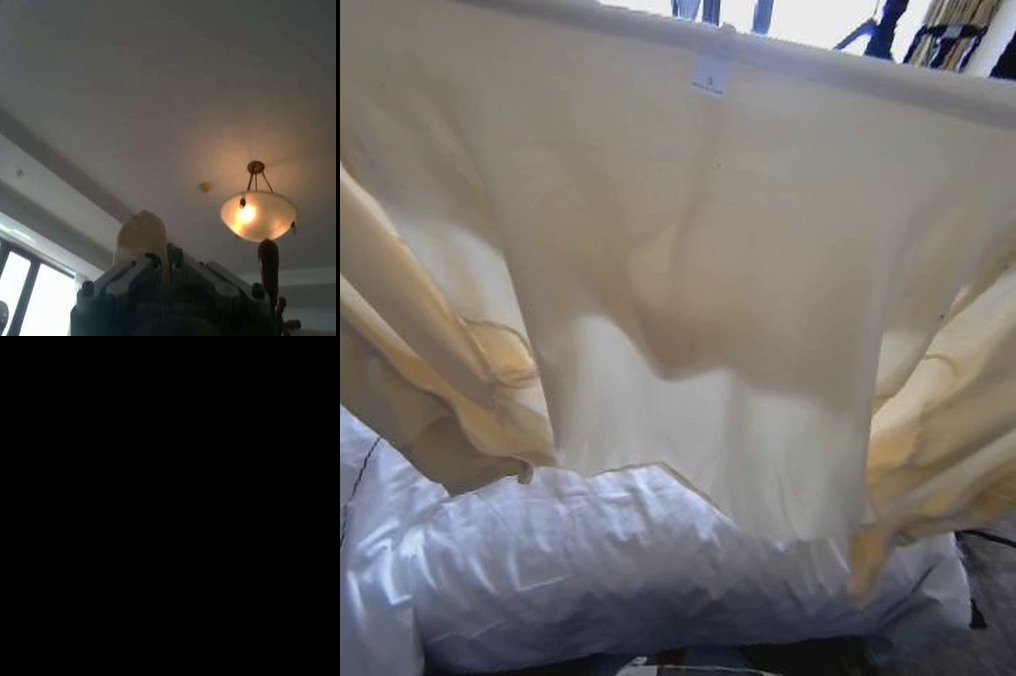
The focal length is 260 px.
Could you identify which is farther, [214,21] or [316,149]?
[316,149]

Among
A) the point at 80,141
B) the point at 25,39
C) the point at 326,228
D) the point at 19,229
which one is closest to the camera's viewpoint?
the point at 25,39

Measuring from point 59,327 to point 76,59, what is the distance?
4.01 m

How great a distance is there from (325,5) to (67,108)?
1.84 m

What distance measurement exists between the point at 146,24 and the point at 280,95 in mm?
965

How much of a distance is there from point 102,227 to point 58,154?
114.8cm

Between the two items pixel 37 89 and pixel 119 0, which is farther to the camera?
pixel 37 89

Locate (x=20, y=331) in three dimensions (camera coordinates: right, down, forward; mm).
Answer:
(-2441, 2023, 3980)

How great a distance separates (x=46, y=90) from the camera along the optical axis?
6.564 ft

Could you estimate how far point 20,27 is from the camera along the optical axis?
65.22 inches

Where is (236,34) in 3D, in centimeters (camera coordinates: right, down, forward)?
(39.9, -59.3, 152.3)

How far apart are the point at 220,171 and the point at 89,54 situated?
137.7cm

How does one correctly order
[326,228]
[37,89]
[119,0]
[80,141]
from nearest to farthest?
[119,0] < [37,89] < [80,141] < [326,228]

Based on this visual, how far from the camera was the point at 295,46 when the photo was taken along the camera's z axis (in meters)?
1.53

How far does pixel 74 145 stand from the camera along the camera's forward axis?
2.43 meters

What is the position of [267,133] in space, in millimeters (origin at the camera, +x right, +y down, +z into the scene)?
(765, -202, 2013)

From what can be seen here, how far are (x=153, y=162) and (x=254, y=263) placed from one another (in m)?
2.15

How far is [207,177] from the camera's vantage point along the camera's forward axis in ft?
8.20

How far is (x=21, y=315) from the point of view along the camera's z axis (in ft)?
13.25

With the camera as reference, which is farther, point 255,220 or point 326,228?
point 326,228

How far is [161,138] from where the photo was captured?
2.21 metres

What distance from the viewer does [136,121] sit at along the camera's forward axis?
2.12 m

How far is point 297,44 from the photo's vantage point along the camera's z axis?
152.2 centimetres
